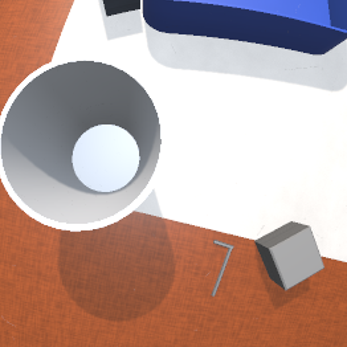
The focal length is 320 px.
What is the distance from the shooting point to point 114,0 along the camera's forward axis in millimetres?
224

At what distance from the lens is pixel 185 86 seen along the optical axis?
24.9cm

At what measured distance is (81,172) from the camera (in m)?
0.236

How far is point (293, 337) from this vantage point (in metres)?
0.249

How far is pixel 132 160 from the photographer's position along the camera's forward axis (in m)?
0.239

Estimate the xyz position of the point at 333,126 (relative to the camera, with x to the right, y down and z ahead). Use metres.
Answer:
(0.138, -0.044, 0.258)

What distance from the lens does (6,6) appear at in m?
0.240

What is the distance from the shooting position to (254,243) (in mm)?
249

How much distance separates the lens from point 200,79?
25.0 cm

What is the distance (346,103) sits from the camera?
0.260 metres
